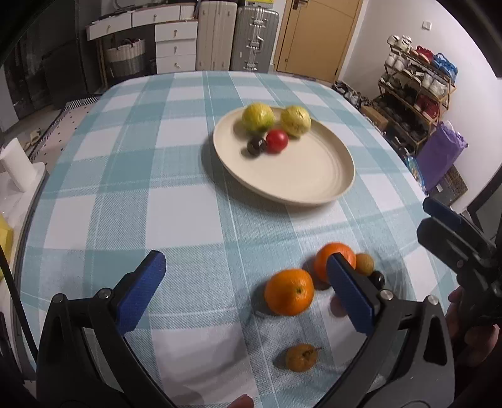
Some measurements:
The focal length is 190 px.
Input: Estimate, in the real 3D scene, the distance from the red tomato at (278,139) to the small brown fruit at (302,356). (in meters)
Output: roughly 0.24 meters
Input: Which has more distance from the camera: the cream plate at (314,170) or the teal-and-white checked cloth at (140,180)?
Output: the cream plate
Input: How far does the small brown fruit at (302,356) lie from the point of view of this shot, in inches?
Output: roughly 4 inches
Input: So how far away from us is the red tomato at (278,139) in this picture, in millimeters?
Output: roughly 246 millimeters
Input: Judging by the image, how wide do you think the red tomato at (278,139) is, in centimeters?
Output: roughly 3 centimeters
